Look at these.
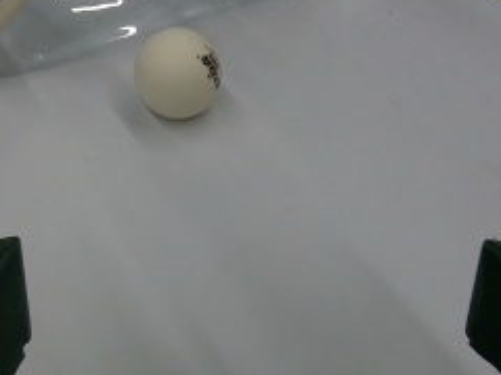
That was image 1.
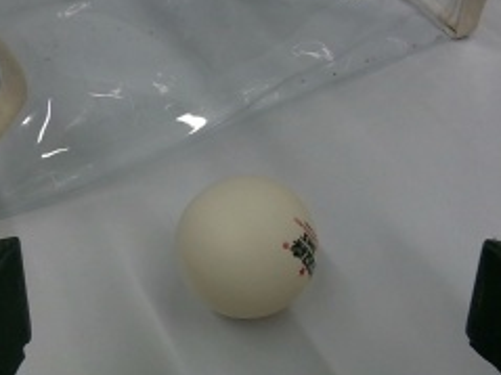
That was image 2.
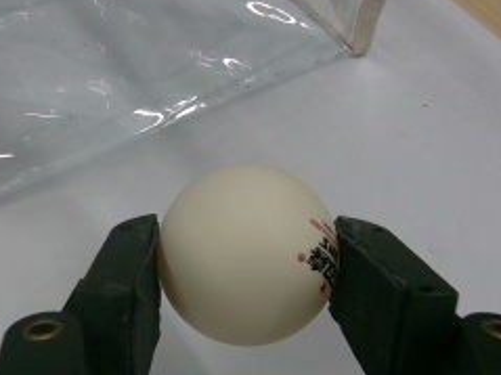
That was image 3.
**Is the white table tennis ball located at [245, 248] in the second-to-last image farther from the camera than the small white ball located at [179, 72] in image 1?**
No.

